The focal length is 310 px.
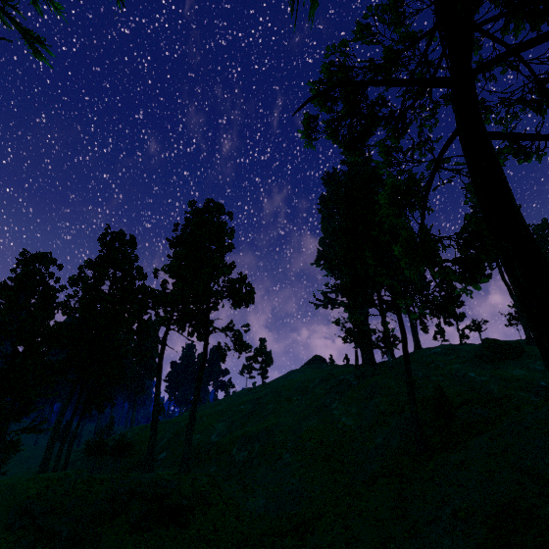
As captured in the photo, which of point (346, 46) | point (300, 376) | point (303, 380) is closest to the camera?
point (346, 46)

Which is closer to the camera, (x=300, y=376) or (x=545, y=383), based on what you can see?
(x=545, y=383)

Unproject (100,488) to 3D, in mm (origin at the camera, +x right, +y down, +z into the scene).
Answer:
(-15161, 18887, 27406)

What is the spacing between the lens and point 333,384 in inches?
1801

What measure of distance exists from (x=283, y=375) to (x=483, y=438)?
64.0 metres

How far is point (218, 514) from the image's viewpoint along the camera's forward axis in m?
24.1

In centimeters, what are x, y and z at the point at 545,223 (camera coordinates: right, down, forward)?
(6435, -1185, 7213)

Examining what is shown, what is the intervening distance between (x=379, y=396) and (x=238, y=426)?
65.5ft

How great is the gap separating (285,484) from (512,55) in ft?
102

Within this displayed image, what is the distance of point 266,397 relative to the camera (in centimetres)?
5244

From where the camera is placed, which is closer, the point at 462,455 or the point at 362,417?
the point at 462,455

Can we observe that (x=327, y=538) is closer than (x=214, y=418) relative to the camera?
Yes

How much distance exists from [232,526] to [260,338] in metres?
55.2

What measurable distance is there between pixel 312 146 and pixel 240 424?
42.8 meters

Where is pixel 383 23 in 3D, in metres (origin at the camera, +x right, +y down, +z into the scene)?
(2.49, -5.65, 7.23)

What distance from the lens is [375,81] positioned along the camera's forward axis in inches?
265

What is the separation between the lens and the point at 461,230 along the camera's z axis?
658cm

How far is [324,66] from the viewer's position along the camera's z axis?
27.7 feet

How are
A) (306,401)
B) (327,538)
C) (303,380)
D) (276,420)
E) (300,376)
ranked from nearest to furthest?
(327,538), (276,420), (306,401), (303,380), (300,376)

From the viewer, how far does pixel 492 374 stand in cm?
3524

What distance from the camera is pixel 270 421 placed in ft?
139

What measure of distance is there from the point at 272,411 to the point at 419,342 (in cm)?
3894

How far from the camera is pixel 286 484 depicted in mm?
26763
